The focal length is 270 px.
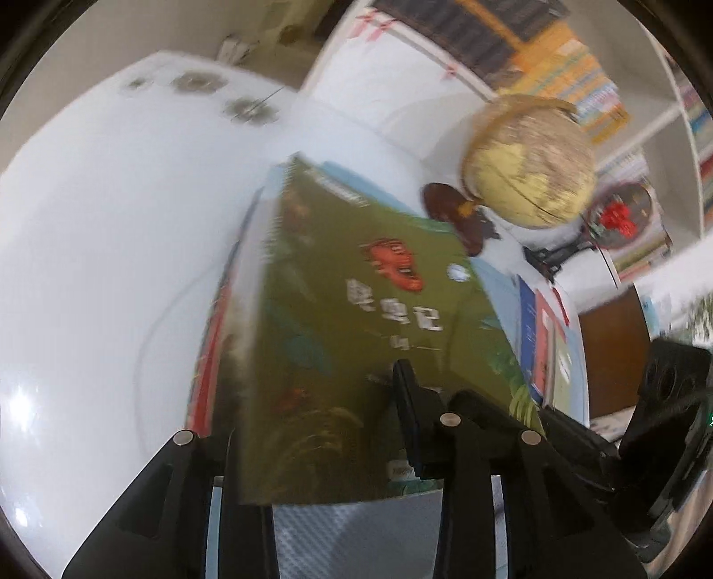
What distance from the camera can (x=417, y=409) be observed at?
0.083m

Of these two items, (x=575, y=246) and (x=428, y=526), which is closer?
(x=428, y=526)

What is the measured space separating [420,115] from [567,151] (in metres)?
0.250

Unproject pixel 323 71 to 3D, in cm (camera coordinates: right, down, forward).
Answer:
(-4.7, -35.2, 31.8)

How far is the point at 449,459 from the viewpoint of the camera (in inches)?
2.50

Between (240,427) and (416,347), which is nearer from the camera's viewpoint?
(240,427)

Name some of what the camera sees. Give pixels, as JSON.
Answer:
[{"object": "white tabletop", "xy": [112, 223]}]

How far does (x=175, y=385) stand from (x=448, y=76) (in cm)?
48.6

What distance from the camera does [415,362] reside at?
0.136 meters

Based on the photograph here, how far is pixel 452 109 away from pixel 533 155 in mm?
200

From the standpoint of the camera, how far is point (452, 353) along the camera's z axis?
14.9 cm

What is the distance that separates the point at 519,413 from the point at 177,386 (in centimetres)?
20.9

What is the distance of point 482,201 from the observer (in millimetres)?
330

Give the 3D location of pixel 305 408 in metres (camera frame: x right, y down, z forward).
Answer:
(-0.017, 0.039, 0.090)

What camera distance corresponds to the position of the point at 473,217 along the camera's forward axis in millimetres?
411

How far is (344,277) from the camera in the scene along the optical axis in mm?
147

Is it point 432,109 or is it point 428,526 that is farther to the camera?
point 432,109

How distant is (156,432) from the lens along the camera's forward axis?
0.124 meters
